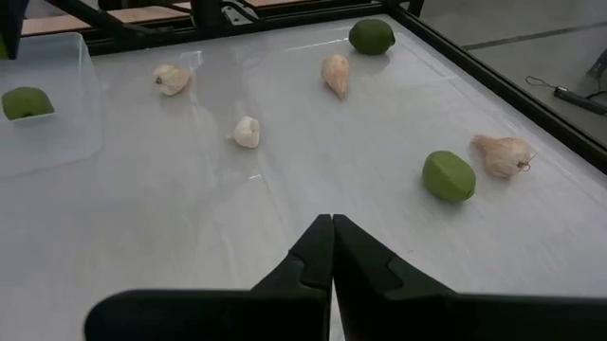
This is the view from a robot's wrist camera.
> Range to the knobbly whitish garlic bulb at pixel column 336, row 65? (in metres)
I'd estimate 0.431m.
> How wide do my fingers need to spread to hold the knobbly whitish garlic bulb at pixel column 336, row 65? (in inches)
1.5in
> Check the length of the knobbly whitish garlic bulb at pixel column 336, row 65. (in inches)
2.1in or so.
